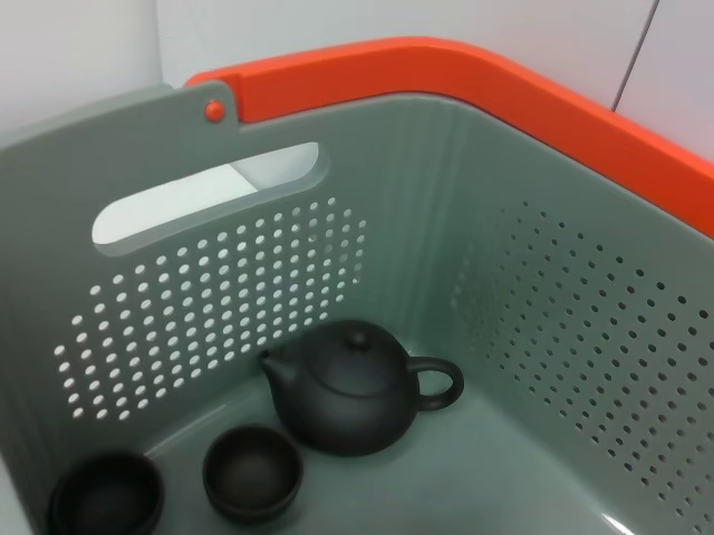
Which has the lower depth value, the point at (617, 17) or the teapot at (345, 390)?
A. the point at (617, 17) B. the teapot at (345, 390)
A
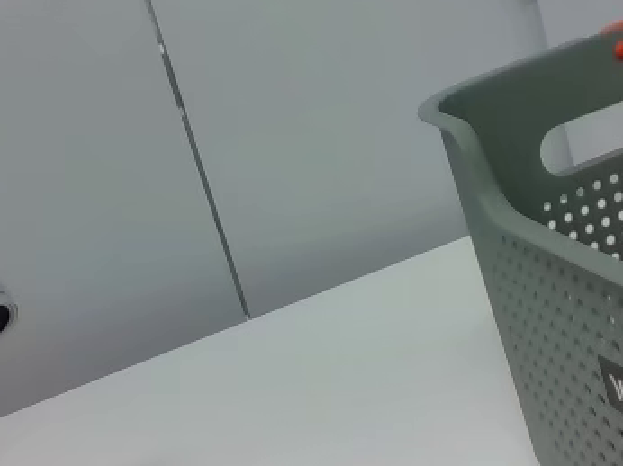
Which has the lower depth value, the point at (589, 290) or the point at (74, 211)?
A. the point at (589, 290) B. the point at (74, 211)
A
